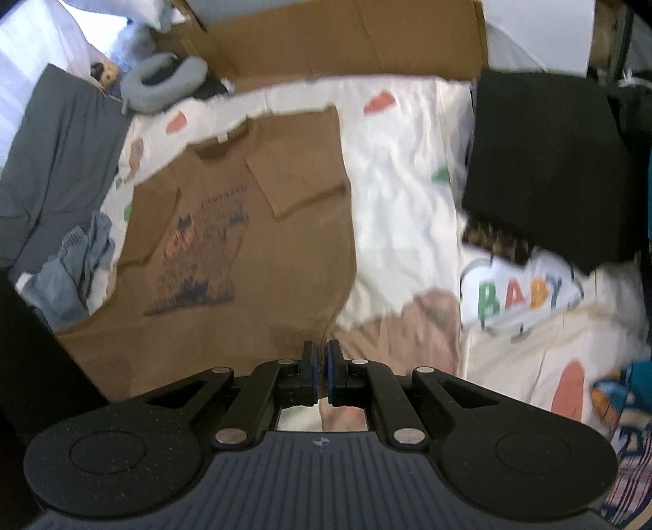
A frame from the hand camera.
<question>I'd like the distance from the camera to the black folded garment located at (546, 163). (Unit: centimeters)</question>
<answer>28.2</answer>
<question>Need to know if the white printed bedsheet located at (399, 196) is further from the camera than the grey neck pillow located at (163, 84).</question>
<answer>nope</answer>
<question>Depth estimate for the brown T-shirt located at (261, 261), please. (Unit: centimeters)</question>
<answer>45.4</answer>
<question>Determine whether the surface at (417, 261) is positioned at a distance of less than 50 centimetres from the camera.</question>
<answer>yep</answer>
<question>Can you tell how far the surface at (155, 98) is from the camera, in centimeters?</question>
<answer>67.8</answer>
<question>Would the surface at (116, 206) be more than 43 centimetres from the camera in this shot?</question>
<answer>yep</answer>
